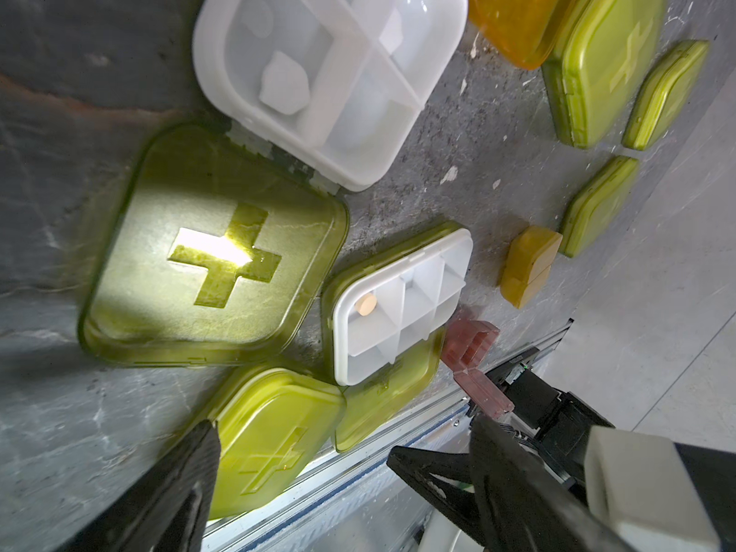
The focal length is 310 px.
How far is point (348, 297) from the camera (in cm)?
12.9
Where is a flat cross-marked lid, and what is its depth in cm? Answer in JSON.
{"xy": [214, 249], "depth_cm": 9.8}
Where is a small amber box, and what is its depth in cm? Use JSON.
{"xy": [529, 265], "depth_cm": 23.9}
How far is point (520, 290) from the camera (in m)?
0.256
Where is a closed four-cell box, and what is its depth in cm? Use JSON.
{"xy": [276, 440], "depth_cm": 13.6}
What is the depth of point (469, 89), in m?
0.137
